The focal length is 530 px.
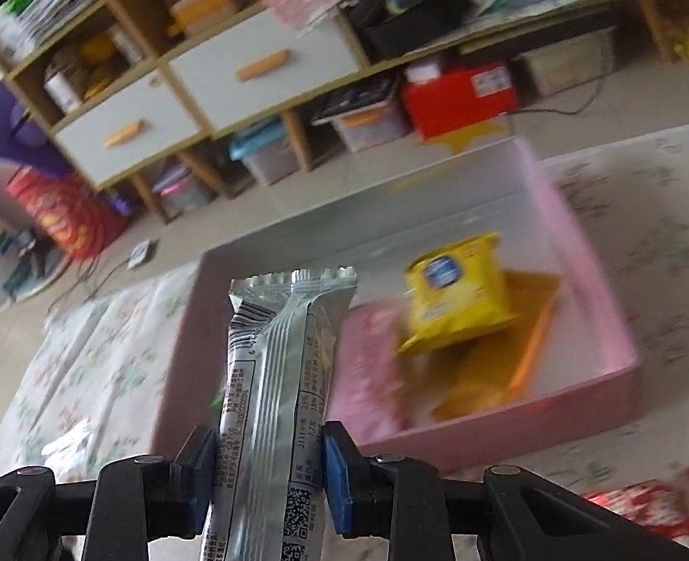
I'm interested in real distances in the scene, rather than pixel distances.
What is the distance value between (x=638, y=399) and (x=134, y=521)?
23.5 centimetres

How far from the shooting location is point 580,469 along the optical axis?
0.706ft

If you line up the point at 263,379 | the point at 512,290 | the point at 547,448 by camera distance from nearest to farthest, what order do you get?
the point at 263,379
the point at 547,448
the point at 512,290

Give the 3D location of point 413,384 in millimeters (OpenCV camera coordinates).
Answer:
(37, 54, 274)

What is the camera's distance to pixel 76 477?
34.4 centimetres

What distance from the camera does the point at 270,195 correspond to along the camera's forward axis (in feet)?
4.050

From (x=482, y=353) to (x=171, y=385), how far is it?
0.597ft

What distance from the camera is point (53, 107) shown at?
1137mm

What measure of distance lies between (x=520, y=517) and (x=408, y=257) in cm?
29.4

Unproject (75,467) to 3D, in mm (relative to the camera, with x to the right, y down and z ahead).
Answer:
(-204, 144, 352)

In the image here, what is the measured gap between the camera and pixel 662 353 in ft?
0.767

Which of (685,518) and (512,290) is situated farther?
(512,290)

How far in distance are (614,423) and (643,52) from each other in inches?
42.61

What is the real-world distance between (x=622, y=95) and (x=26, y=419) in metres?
1.101

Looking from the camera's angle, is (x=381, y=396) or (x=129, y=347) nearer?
(x=381, y=396)

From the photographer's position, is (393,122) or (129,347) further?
(393,122)

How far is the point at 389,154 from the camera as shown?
1120 millimetres

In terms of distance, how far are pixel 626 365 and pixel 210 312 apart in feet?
0.901

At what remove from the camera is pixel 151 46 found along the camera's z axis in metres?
0.998

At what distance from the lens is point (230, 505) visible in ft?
0.356

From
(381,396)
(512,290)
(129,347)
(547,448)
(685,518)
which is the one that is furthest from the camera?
(129,347)

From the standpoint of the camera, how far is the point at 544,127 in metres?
0.949

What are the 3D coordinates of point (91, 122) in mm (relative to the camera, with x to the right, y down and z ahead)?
(-591, -387, 1126)
